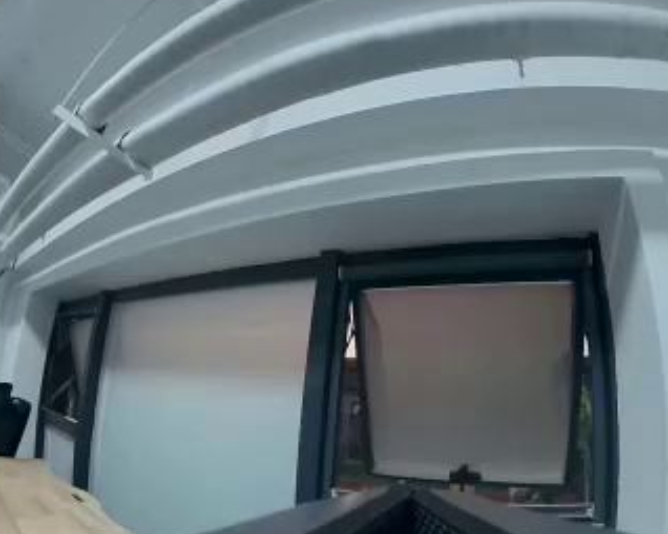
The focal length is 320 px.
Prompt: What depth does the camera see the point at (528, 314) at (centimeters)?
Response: 96.3 cm.

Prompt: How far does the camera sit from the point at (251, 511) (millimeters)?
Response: 1056 mm.

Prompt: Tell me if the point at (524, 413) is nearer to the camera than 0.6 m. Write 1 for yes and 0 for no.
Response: 0

